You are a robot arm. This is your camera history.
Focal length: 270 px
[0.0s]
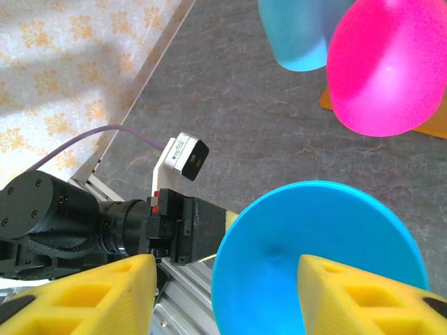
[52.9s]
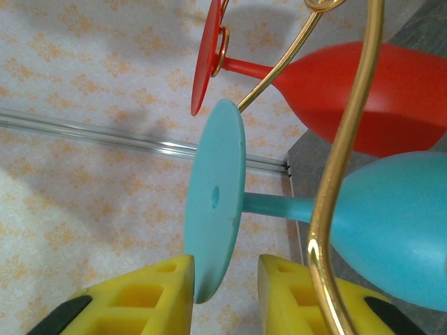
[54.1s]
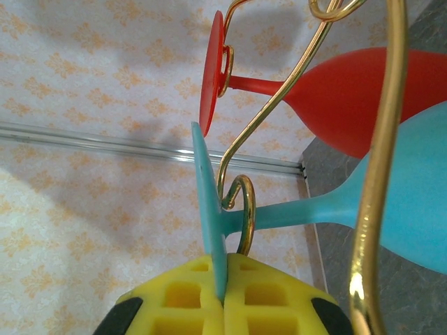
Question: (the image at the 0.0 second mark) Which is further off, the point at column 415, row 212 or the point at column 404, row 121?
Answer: The point at column 415, row 212.

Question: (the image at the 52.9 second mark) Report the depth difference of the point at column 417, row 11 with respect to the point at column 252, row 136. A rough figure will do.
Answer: -289 mm.

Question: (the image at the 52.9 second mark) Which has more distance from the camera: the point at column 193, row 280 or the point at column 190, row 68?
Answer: The point at column 190, row 68.

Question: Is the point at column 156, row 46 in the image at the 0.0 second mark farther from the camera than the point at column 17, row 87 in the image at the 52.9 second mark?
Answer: Yes.

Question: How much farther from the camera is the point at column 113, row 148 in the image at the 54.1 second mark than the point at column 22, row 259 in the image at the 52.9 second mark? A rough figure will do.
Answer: 180 mm.

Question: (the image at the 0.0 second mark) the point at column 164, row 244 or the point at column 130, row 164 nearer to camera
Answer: The point at column 164, row 244.

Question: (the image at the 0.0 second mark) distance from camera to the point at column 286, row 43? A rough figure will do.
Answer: 244 mm.

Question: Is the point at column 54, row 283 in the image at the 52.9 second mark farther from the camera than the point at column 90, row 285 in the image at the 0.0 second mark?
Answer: Yes.

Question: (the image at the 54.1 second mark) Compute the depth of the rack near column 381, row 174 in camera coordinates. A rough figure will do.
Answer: 55 mm.

